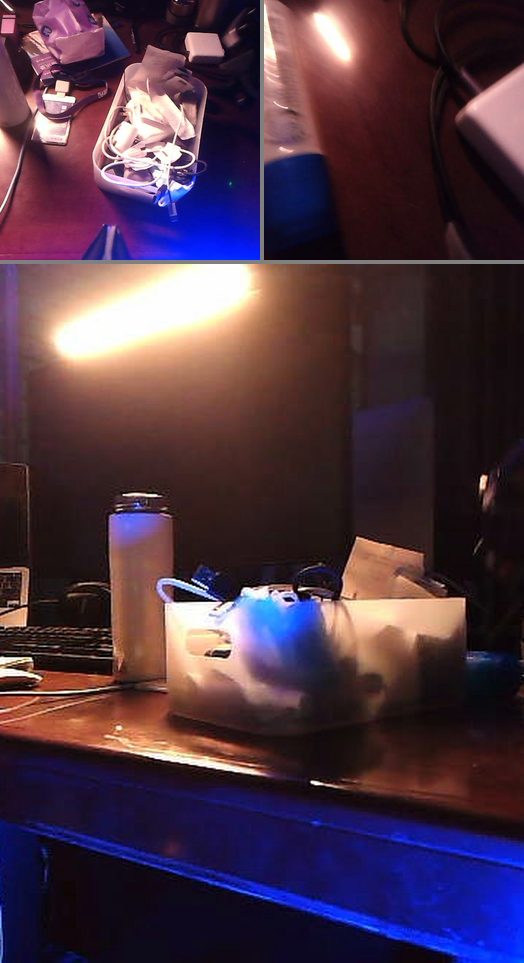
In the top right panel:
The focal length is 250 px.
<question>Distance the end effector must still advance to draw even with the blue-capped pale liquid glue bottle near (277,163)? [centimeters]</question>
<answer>3.3</answer>
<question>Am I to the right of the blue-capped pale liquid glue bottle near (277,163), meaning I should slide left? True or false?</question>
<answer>True</answer>
